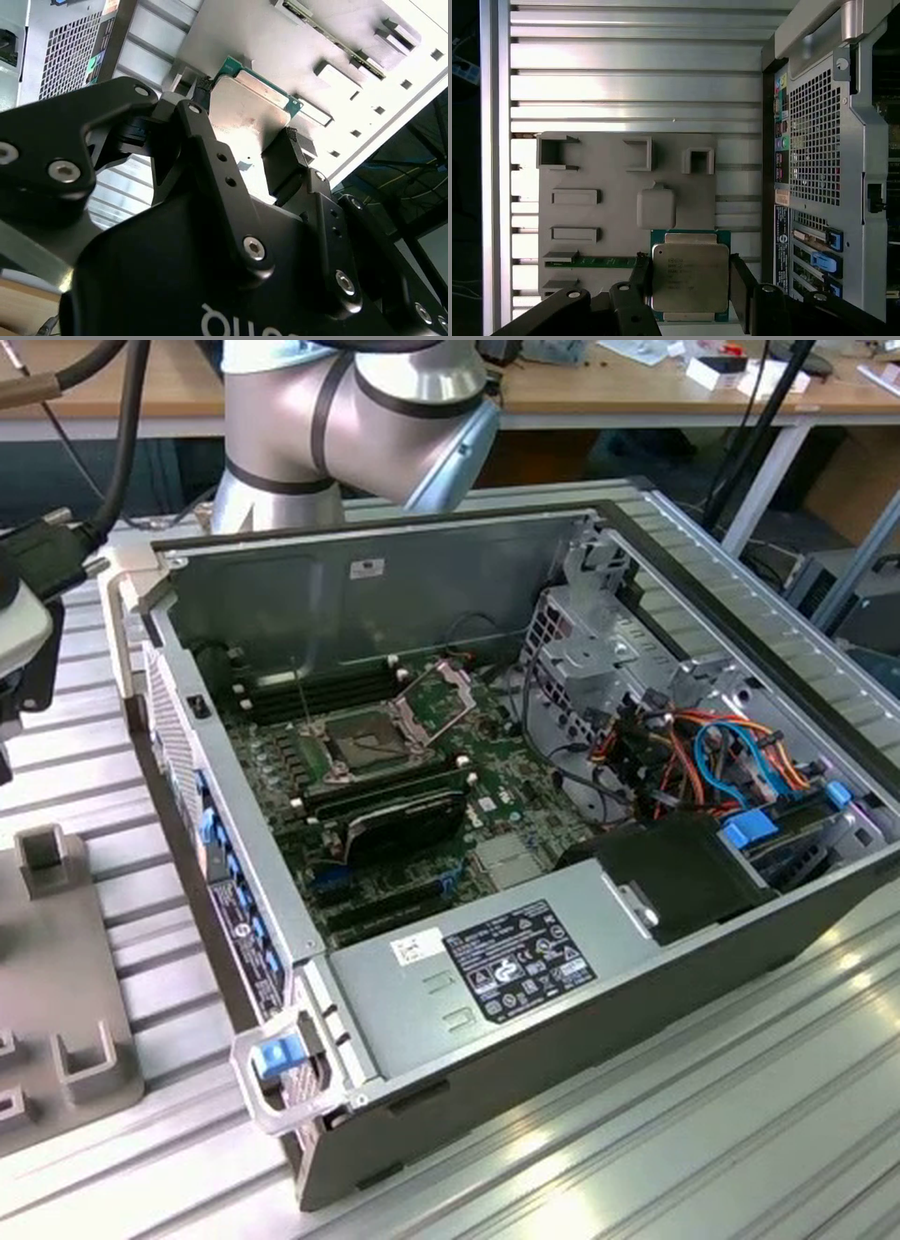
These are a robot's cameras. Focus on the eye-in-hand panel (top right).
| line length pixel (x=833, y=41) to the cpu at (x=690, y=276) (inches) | 8 |
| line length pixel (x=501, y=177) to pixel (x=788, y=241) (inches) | 14 |
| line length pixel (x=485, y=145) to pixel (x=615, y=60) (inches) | 8 |
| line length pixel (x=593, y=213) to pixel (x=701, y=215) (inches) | 5 |
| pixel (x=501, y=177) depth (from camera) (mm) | 344 |
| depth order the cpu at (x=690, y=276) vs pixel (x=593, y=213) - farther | pixel (x=593, y=213) |
